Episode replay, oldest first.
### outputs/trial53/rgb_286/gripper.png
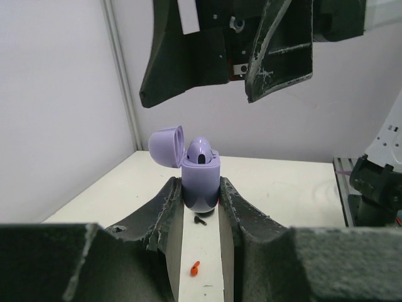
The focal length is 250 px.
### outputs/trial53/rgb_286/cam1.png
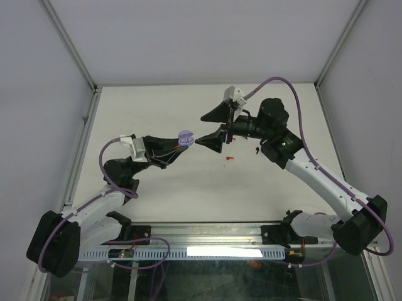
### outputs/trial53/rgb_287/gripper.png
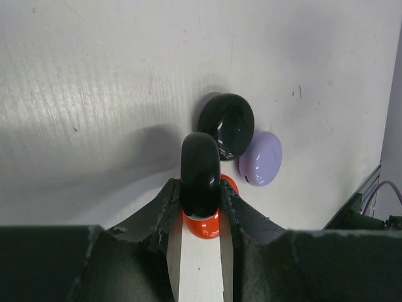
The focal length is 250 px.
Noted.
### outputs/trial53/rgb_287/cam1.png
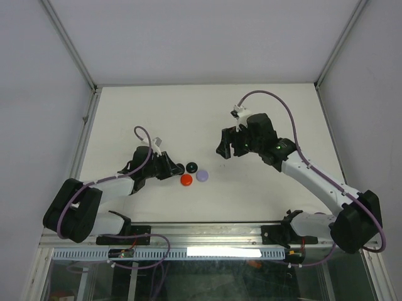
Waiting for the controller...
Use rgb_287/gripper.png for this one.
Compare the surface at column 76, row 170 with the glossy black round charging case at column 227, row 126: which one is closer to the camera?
surface at column 76, row 170
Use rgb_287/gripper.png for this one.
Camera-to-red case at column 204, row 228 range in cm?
16.9
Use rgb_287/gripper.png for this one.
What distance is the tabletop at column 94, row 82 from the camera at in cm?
12.0
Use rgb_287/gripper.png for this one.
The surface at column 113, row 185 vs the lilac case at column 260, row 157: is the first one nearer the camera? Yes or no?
Yes.
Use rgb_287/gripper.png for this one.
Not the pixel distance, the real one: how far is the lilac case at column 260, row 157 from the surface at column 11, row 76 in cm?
16.6
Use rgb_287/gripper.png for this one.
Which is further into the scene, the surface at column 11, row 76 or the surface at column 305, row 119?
surface at column 305, row 119
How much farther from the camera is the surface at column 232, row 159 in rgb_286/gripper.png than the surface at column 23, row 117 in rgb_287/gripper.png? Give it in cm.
72.9
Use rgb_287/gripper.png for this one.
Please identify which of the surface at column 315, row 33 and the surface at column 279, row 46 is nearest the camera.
surface at column 279, row 46
